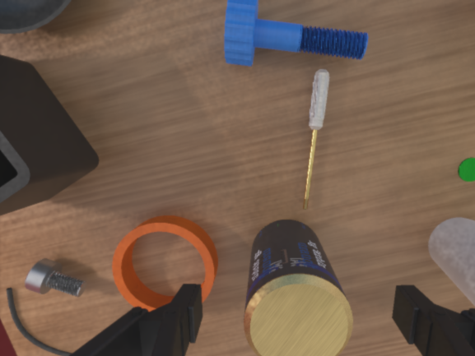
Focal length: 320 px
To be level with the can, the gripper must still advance 1.7 cm.
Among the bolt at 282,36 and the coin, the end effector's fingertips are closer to the bolt.
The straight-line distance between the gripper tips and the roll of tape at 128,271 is 19.9 cm.
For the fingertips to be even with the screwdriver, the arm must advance 13.2 cm.
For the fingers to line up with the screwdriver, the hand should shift 2.7 cm right.
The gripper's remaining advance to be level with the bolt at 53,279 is 11.9 cm.
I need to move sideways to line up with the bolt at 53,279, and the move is 21.1 cm left.
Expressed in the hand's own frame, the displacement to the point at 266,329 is 1.6 cm left, 3.0 cm down and 1.7 cm forward.
